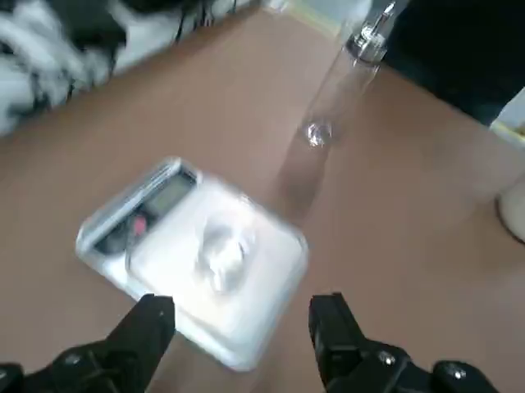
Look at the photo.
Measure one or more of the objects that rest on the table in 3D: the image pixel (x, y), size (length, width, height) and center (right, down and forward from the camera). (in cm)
- silver digital scale: [230, 268]; [20.7, 15.0, 3.6]; [-6.4, 5.6, 32.9] cm

